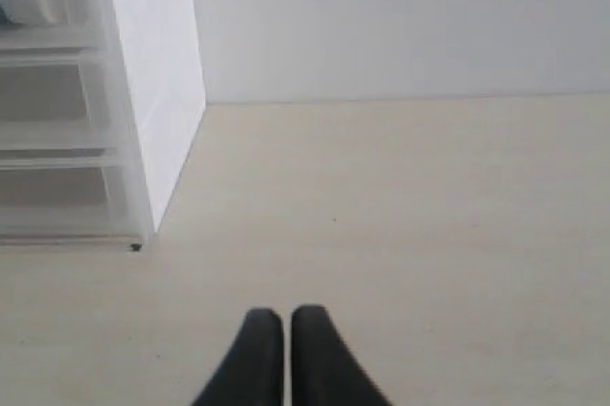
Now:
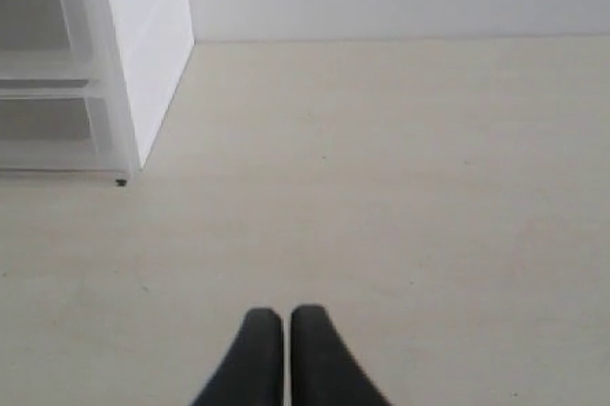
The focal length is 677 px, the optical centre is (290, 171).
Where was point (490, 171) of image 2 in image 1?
[499, 233]
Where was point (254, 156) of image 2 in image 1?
[265, 219]
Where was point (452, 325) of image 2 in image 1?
[465, 394]
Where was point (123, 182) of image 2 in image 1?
[137, 247]
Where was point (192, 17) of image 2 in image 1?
[204, 81]
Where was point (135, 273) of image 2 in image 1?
[149, 340]
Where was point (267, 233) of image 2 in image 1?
[279, 298]
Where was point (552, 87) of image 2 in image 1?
[558, 147]
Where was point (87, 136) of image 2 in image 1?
[103, 203]
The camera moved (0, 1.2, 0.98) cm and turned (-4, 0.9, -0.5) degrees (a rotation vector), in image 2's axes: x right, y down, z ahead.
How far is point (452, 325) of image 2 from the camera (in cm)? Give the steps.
Same point in image 1: (465, 394)
Lens distortion: small
Without the rotation = (465, 394) rotated by (4, -0.9, 0.5) degrees = (449, 343)
Shift in y = 343 − 325 = 18 px
Pixels from centre = 343 − 171 = 172 px
Depth = (focal length × move down − pixels from centre × move ahead) ÷ shift = (677 × 1.2 − 172 × 0.98) ÷ 18 = (812.4 − 168.56) ÷ 18 = 643.84 ÷ 18 = 35.8 cm
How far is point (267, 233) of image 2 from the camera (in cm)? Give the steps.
Same point in image 1: (279, 298)
Lens distortion: small
Without the rotation = (279, 298) rotated by (4, -0.9, 0.5) degrees = (268, 250)
Shift in y = 250 − 233 = 17 px
Pixels from centre = 250 − 171 = 79 px
Depth = (focal length × move down − pixels from centre × move ahead) ÷ shift = (677 × 1.2 − 79 × 0.98) ÷ 17 = (812.4 − 77.42) ÷ 17 = 734.98 ÷ 17 = 43.2 cm
